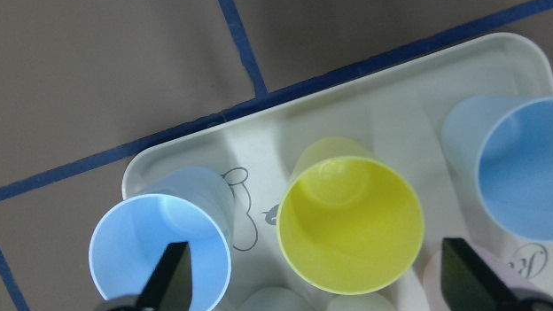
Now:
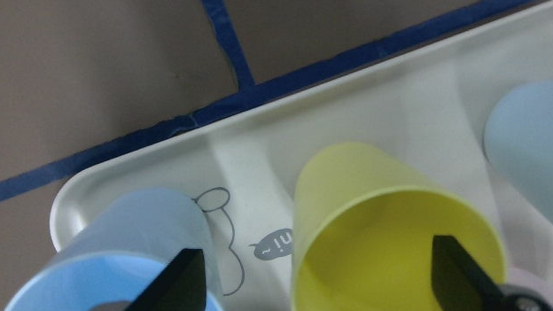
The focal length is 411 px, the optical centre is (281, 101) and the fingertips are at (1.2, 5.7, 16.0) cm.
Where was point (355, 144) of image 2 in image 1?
[340, 139]
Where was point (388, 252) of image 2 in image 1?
[361, 218]
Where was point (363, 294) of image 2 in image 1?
[338, 244]
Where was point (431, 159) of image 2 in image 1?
[400, 153]
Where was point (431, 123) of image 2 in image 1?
[400, 125]
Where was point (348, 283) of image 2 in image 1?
[328, 237]
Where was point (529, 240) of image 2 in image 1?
[484, 221]
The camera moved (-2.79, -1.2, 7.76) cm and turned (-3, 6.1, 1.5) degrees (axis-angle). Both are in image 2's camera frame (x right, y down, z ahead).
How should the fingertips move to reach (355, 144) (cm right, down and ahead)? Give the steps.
Match in image 1: (340, 139)
Lens distortion: small
Without the rotation = (340, 139) rotated by (3, -6.1, -1.5) degrees = (296, 116)
Disparity in x = 296 - 355 = -59 px
Pixels from centre = 296 - 281 = 15 px
Depth = (focal length * move right - pixels from centre * move ahead) / disparity = (411 * (-2.79) - 15 * 7.76) / (-59) = (-1146.69 - 116.4) / (-59) = -1263.09 / (-59) = 21.4 cm
Right of the camera = (x - centre x) * depth / focal length = (355 - 281) * 21.4 / 411 = 3.9 cm
Down from the camera = (y - centre y) * depth / focal length = (144 - 101) * 21.4 / 411 = 2.2 cm
From the fingertips = (right, down, depth) - fingertips = (3.9, 2.2, 21.4) - (1.2, 5.7, 16.0) = (2.7, -3.5, 5.4) cm
Between the fingers? no
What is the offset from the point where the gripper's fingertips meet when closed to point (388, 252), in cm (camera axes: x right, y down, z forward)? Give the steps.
Match in image 1: (361, 218)
Lens distortion: small
Without the rotation = (361, 218) rotated by (3, -6.1, -1.5) degrees = (318, 192)
Disparity in x = 318 - 388 = -70 px
Pixels from centre = 318 - 281 = 37 px
Depth = (focal length * move right - pixels from centre * move ahead) / disparity = (411 * (-2.79) - 37 * 7.76) / (-70) = (-1146.69 - 287.12) / (-70) = -1433.81 / (-70) = 20.5 cm
Right of the camera = (x - centre x) * depth / focal length = (388 - 281) * 20.5 / 411 = 5.3 cm
Down from the camera = (y - centre y) * depth / focal length = (252 - 101) * 20.5 / 411 = 7.5 cm
From the fingertips = (right, down, depth) - fingertips = (5.3, 7.5, 20.5) - (1.2, 5.7, 16.0) = (4.1, 1.8, 4.5) cm
Between the fingers? no
